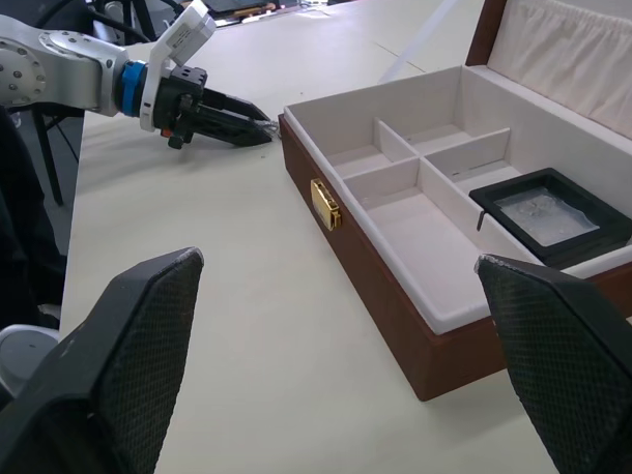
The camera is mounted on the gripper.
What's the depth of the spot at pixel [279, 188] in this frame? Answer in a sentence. It's roughly 332 mm from the lens.
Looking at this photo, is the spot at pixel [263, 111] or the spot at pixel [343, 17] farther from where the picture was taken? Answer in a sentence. My answer is the spot at pixel [343, 17].
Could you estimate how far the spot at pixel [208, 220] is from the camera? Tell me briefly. 310 mm.
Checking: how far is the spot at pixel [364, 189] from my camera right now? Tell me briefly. Around 288 mm.
